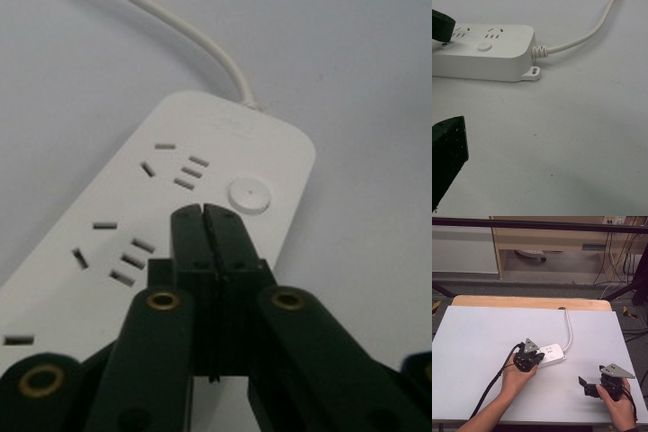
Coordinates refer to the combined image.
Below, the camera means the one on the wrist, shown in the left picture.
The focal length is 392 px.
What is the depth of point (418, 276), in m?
0.15
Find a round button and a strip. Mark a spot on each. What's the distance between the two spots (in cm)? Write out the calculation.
Round button: pixel (249, 194), depth ≈ 13.3 cm
Strip: pixel (141, 234), depth ≈ 12.2 cm
Gap in the image plane ≈ 3.8 cm
Depth gap = 13.3 − 12.2 = 1.1 cm
Distance = √(gap in the image plane² + depth gap²) = √(3.8² + 1.1²) = 4.0 cm
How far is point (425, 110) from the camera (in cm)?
21.9
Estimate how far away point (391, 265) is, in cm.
15.8
